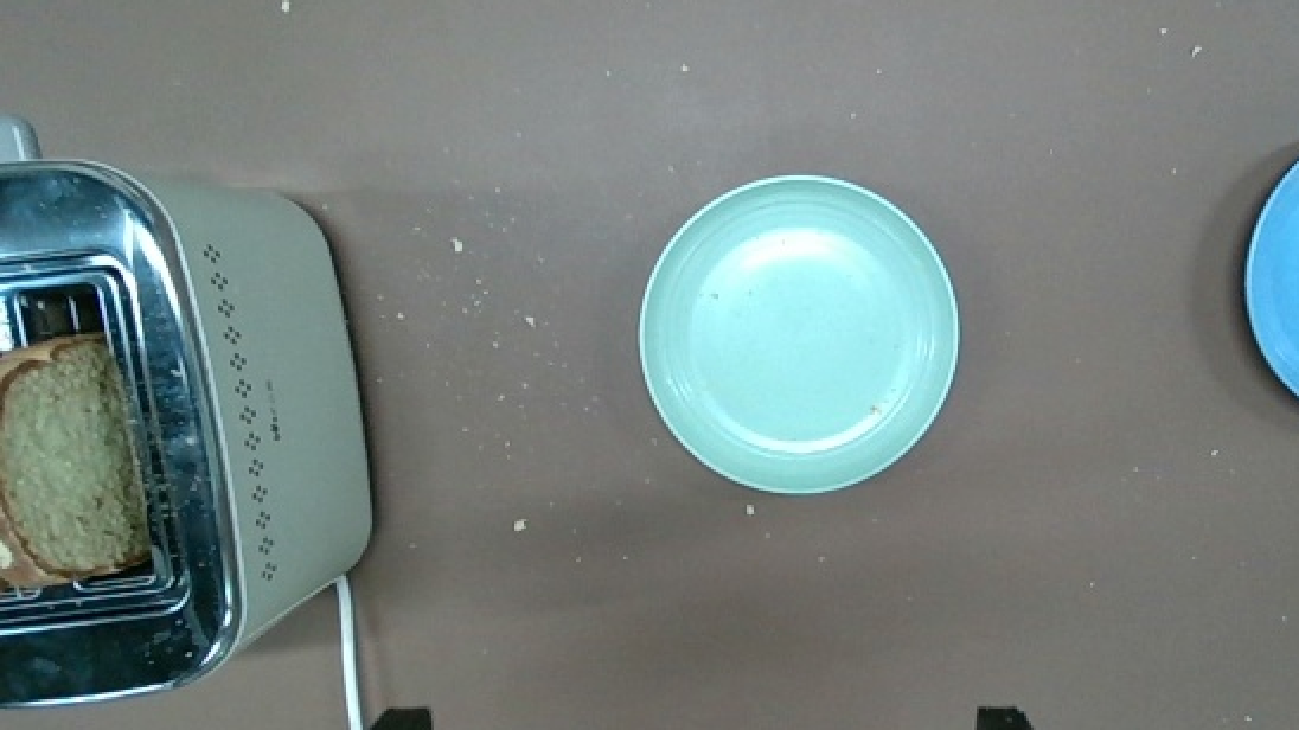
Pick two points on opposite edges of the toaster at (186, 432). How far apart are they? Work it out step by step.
Physical span ≈ 24.2 cm
Opposite edges: (186, 178), (186, 681)
Span in pixels = 681 - 178 = 503 px
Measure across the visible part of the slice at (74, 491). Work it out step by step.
Physical span ≈ 11.0 cm
Opposite edges: (74, 337), (74, 579)
Span in pixels = 579 - 337 = 242 px
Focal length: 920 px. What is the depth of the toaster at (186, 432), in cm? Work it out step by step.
Depth = focal length · physical span / span in pixels = 920 · 24.2 / 503 = 44.3 cm
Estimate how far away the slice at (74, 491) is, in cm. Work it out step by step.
Depth = focal length · physical span / span in pixels = 920 · 11.0 / 242 = 41.8 cm
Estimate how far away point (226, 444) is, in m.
0.43
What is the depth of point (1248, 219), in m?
0.59
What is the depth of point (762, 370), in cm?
59.2
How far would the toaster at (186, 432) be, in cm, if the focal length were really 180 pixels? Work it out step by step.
Depth = focal length · physical span / span in pixels = 180 · 24.2 / 503 = 8.7 cm
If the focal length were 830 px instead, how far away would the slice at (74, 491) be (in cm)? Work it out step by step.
Depth = focal length · physical span / span in pixels = 830 · 11.0 / 242 = 37.7 cm
